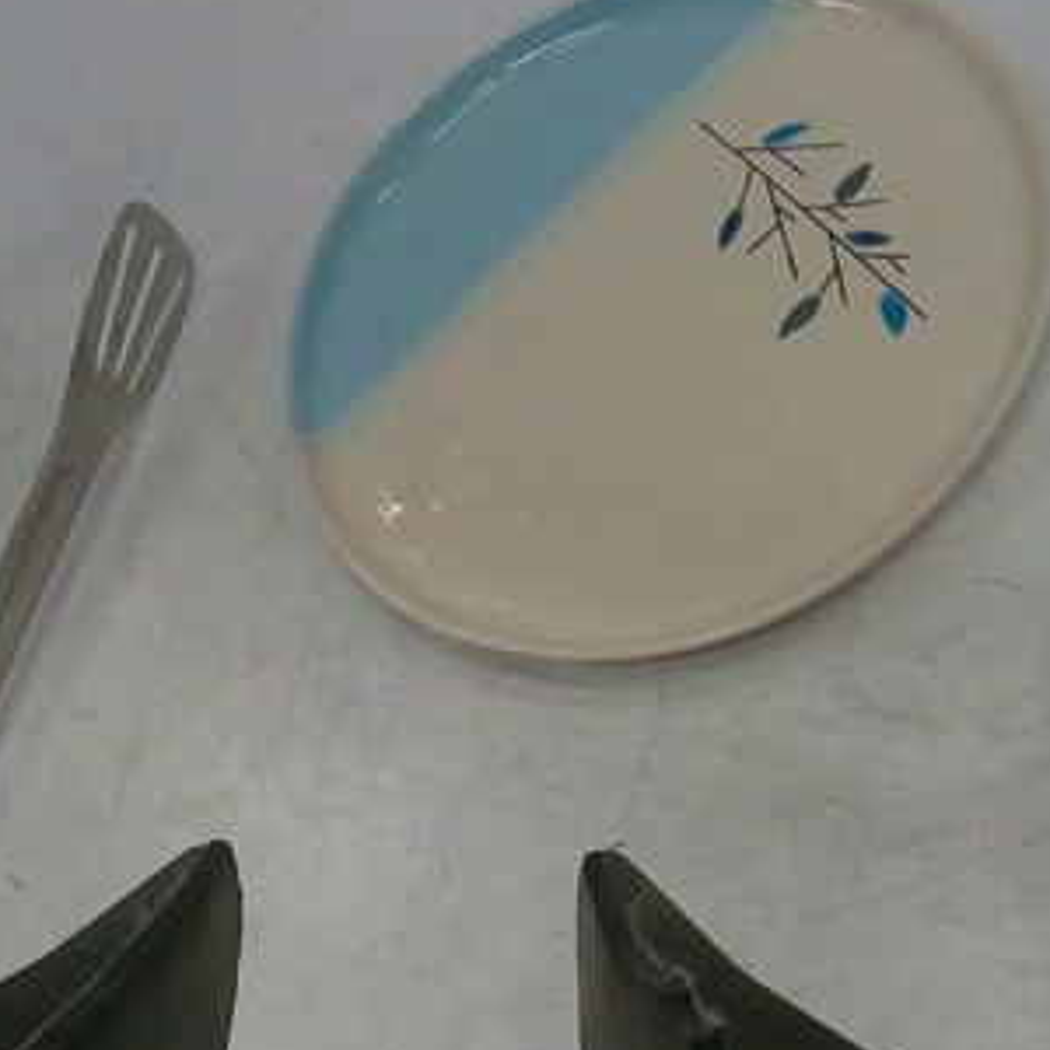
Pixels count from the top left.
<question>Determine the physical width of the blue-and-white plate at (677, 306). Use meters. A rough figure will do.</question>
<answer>0.21 meters wide.</answer>
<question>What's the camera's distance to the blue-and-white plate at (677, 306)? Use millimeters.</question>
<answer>Roughly 360 millimeters from the viewpoint.</answer>
